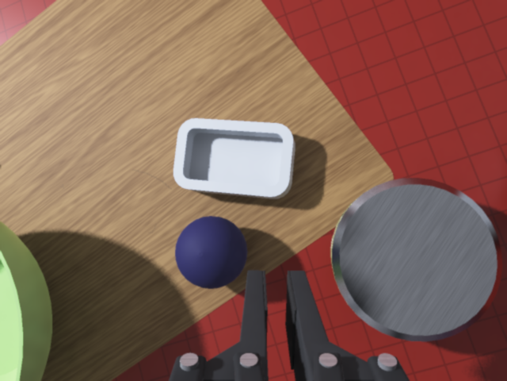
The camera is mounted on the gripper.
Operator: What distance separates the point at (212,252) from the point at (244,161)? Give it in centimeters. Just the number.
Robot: 6.7
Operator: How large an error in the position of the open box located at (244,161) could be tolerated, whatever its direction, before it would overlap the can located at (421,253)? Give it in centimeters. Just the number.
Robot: 3.6
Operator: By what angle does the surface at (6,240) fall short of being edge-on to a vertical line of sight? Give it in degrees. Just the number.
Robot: 11
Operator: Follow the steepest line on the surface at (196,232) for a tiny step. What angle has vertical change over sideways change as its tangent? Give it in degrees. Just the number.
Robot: 37
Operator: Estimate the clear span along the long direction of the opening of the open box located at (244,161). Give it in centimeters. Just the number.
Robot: 6.1
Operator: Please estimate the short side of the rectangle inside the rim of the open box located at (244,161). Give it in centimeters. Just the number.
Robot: 3.2
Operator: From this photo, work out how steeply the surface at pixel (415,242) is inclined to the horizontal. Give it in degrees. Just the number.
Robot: 0
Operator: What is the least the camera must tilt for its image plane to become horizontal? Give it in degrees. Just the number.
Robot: 11
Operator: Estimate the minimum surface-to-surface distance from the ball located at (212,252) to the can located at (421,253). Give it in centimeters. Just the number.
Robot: 4.9
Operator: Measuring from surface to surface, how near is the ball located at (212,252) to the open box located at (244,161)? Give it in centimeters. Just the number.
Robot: 1.5
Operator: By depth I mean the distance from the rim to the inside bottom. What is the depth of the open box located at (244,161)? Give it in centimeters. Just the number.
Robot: 1.3
